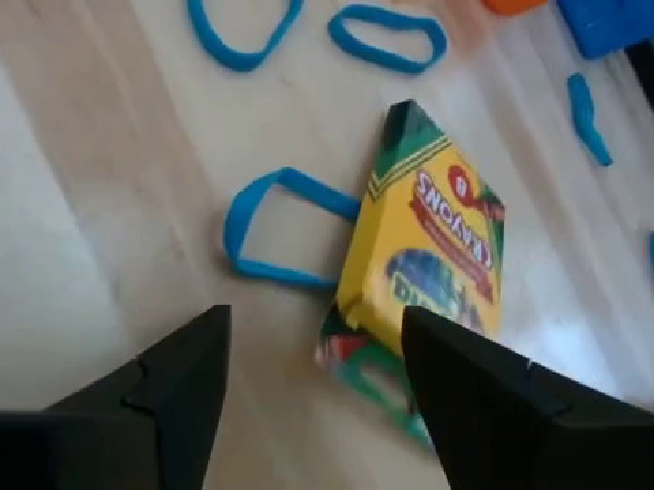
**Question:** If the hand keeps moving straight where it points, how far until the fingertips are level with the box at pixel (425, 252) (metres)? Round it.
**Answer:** About 0.04 m

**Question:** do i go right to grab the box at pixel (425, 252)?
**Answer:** Yes

